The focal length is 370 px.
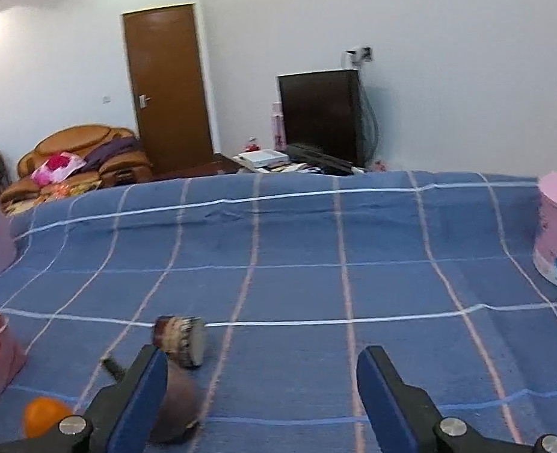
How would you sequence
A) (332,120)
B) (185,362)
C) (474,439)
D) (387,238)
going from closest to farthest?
(474,439) < (185,362) < (387,238) < (332,120)

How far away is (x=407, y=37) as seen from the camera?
1.279 meters

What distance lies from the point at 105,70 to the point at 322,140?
3099 millimetres

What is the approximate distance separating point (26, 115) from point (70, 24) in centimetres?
115.0

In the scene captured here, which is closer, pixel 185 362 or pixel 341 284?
pixel 185 362

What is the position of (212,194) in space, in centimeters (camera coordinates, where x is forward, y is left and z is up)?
(42.1, 7.5, 3.7)

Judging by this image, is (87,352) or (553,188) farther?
(553,188)

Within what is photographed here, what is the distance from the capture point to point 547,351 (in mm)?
198

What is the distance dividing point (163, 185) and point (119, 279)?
142 mm

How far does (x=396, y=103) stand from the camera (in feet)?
4.829

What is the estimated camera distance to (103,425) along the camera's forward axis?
69 mm

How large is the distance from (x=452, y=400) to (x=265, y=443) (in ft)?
0.355

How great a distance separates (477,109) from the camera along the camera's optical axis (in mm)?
1083

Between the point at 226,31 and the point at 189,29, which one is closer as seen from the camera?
the point at 226,31

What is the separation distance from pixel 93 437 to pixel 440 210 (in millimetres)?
370

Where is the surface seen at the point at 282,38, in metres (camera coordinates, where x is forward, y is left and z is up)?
(2.254, -0.039, 1.263)

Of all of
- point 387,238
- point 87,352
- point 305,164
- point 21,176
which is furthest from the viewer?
point 21,176

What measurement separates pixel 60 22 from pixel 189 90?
1816 millimetres

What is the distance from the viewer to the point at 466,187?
1.209 feet

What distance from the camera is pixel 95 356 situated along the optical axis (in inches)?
9.54

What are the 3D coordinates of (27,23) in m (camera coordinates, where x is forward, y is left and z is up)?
(3.028, 2.794, 2.409)

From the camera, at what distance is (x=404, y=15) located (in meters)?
1.250

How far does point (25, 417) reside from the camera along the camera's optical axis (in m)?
0.156
